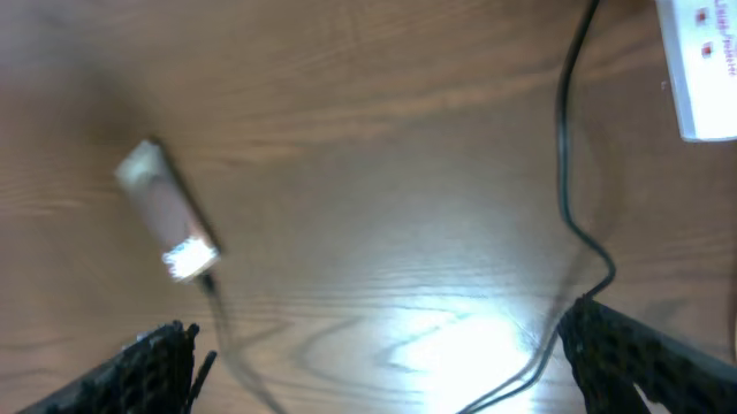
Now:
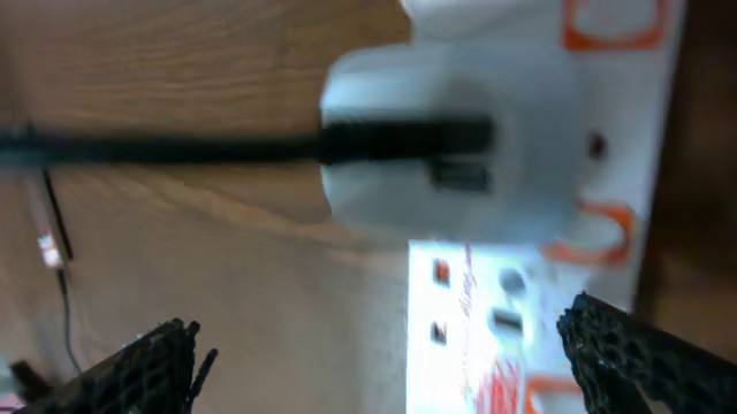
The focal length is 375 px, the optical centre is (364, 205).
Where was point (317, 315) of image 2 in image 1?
[577, 132]
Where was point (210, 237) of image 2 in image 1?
[453, 127]
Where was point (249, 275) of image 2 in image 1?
[502, 136]
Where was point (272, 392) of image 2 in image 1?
[538, 224]
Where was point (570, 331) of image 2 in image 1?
on the gripper
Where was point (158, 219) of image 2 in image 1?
[381, 142]
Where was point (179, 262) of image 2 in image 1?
[411, 168]
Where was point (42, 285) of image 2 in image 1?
[157, 316]
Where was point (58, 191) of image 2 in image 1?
[207, 187]
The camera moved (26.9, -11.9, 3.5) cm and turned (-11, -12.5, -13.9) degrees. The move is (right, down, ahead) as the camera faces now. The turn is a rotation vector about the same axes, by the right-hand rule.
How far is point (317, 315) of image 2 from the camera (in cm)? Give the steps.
In image 1: (577, 132)
Lens distortion: small
With the camera's turn undone = (577, 132) rotated by (11, 12.5, 13.9) degrees = (742, 112)
Disparity in x = 742 - 317 = 425 px
Pixels from centre = 742 - 364 = 378 px
Depth = (focal length × move right - pixels from centre × move ahead) / disparity = (375 × 26.9 - 378 × 3.5) / 425 = (10087.5 - 1323) / 425 = 8764.5 / 425 = 20.6 cm
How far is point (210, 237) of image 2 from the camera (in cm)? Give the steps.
In image 1: (453, 127)
Lens distortion: small
With the camera's turn undone = (453, 127) rotated by (11, 12.5, 13.9) degrees = (582, 76)
Disparity in x = 582 - 210 = 372 px
Pixels from centre = 582 - 364 = 218 px
Depth = (focal length × move right - pixels from centre × move ahead) / disparity = (375 × 26.9 - 218 × 3.5) / 372 = (10087.5 - 763) / 372 = 9324.5 / 372 = 25.1 cm
